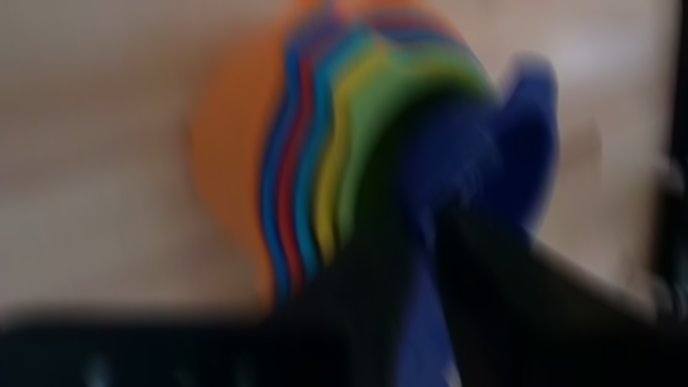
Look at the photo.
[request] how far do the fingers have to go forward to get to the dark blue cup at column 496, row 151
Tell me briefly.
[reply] About 2.6 centimeters, forward only.
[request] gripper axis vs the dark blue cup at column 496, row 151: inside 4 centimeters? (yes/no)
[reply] Yes.
